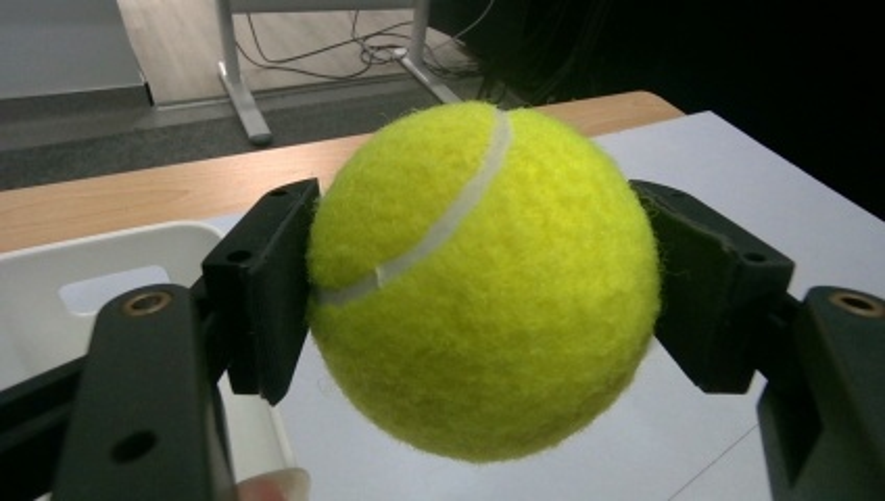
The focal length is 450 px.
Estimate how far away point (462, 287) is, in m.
0.071
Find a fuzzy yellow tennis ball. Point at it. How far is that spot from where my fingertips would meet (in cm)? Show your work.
Where the fingertips would meet: at (462, 231), depth: about 10.8 cm
Fuzzy yellow tennis ball: at (481, 280), depth: about 7.1 cm
Ahead = object depth - fingertip depth = 7.1 - 10.8 = -3.7 cm
Right of the fingertips: about 0.1 cm
Down from the fingertips: about 0.9 cm
Straight-line distance = sqrt(ahead^2 + right^2 + down^2) = sqrt((-3.7)^2 + 0.1^2 + 0.9^2) = 3.8 cm
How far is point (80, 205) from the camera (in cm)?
35.0
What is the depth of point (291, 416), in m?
0.245
